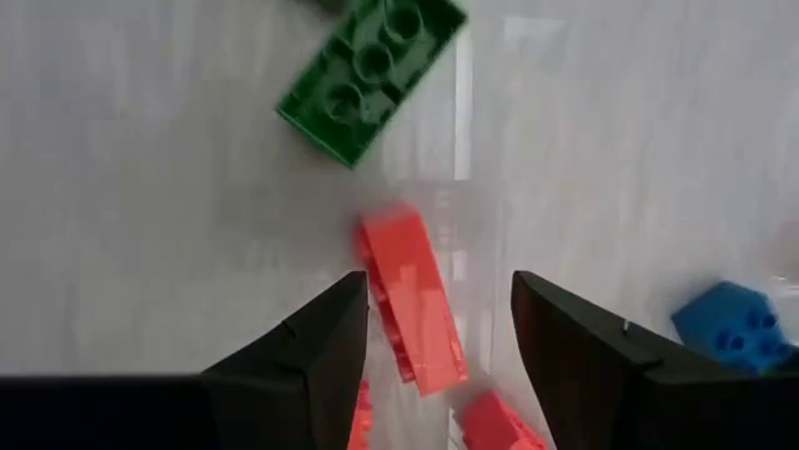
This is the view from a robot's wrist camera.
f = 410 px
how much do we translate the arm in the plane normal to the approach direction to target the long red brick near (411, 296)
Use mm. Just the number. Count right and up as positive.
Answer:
-7, -17
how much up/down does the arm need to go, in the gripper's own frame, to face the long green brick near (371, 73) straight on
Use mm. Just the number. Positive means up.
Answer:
+56
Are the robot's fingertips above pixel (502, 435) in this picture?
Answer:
yes
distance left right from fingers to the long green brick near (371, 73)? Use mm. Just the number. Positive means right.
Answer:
-20
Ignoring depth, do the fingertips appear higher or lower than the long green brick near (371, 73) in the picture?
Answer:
lower
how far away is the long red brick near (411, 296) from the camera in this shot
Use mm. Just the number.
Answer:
140
